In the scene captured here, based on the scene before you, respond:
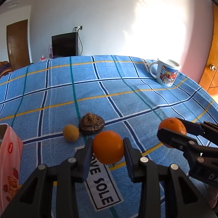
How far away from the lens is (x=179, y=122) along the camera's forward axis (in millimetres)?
117

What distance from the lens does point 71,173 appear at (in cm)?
6.2

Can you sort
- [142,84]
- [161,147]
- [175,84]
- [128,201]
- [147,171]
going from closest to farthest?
[147,171] → [128,201] → [161,147] → [142,84] → [175,84]

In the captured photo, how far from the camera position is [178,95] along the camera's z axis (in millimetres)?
309

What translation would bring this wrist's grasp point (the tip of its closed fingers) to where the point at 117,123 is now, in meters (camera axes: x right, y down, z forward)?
(0.017, -0.016, 0.055)

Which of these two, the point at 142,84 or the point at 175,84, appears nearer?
the point at 142,84

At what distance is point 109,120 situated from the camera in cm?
18.7

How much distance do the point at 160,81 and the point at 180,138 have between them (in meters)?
0.327

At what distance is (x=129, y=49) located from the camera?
103.1 centimetres

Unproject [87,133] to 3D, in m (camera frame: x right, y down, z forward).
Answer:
(-0.033, 0.038, 0.151)

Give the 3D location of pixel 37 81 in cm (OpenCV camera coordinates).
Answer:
(-21.1, -8.4, 24.3)

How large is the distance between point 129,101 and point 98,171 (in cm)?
16.7

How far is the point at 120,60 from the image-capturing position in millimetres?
359

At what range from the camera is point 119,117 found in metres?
0.195

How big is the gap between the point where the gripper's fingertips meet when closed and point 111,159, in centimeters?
3.3

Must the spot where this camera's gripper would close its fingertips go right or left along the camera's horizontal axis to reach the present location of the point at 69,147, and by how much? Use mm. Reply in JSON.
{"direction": "left", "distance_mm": 58}

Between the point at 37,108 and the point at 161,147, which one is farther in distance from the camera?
the point at 37,108

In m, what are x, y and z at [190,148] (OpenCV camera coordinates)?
(0.082, 0.038, 0.073)

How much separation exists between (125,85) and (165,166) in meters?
0.262

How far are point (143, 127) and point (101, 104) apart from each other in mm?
99

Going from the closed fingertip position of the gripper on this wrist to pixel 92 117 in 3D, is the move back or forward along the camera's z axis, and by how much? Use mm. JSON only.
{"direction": "forward", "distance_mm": 27}

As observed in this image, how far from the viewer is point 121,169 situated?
120 mm

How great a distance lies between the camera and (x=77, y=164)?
0.237 ft

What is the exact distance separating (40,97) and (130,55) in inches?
44.28

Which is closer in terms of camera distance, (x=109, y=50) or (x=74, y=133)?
(x=74, y=133)

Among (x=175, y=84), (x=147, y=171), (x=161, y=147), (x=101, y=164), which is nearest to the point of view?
(x=147, y=171)

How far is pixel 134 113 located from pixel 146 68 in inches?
11.23
